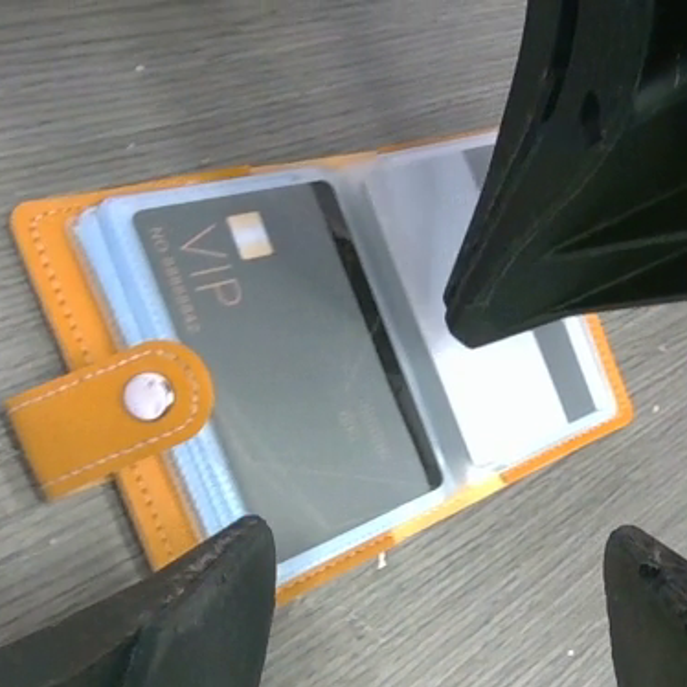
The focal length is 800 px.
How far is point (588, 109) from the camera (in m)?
0.13
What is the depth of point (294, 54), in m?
0.22
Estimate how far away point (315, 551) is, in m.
0.19
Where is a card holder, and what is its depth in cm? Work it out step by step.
Location: (258, 270)
Endpoints: (281, 168), (345, 567)
Size in the image = √((345 - 281)² + (567 - 168)²) = 404 px
True size ≈ 10.0 cm
Depth = focal length × true size / size in the image = 800 × 10.0 / 404 = 19.8 cm
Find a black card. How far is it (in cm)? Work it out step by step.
Location: (316, 423)
Endpoints: (229, 196), (357, 527)
Size in the image = √((357 - 229)² + (527 - 196)²) = 355 px
True size ≈ 8.5 cm
Depth = focal length × true size / size in the image = 800 × 8.5 / 355 = 19.2 cm
